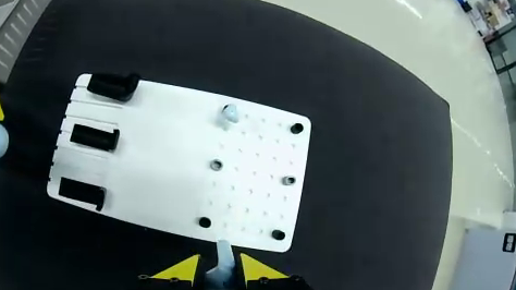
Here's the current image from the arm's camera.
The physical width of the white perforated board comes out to 6.2 inches.
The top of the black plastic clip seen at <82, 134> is 1.4 inches above the tabletop.
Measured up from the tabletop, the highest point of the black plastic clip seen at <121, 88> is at 1.4 inches.
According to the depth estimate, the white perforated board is 9.5 inches from the camera.
